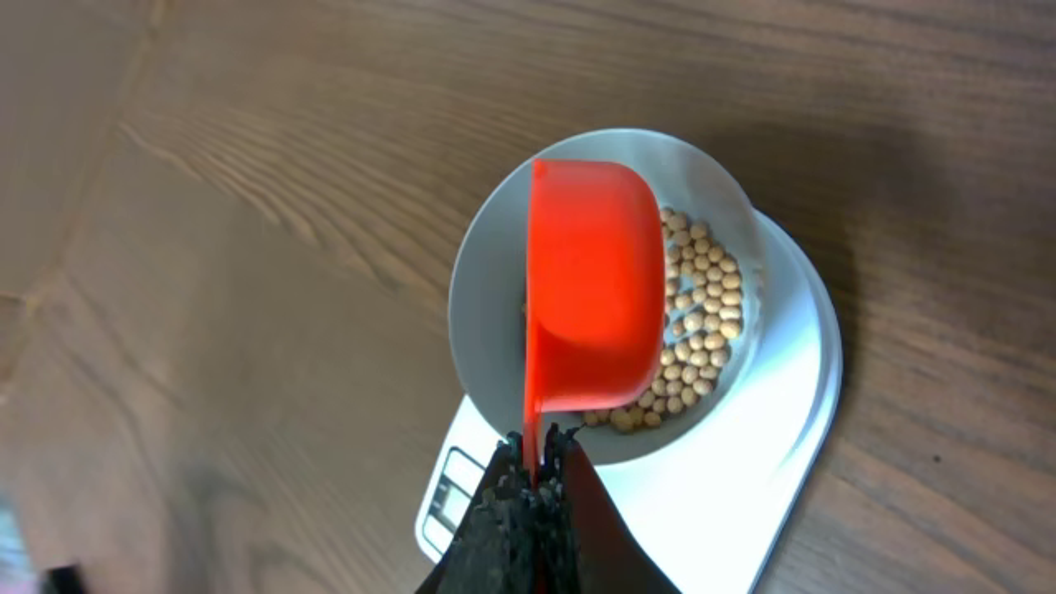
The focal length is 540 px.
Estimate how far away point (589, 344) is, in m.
0.10
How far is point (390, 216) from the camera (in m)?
0.38
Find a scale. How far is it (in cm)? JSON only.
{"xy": [705, 494], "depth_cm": 19.8}
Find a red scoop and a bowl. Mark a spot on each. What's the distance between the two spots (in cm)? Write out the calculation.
Red scoop: at (596, 238), depth ≈ 10.4 cm
Bowl: at (690, 182), depth ≈ 19.1 cm
Offset across the image ≈ 5.4 cm
Depth offset = 19.1 - 10.4 = 8.7 cm
Distance = √(offset across the image² + depth offset²) = √(5.4² + 8.7²) = 10.2 cm
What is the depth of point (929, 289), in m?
0.20
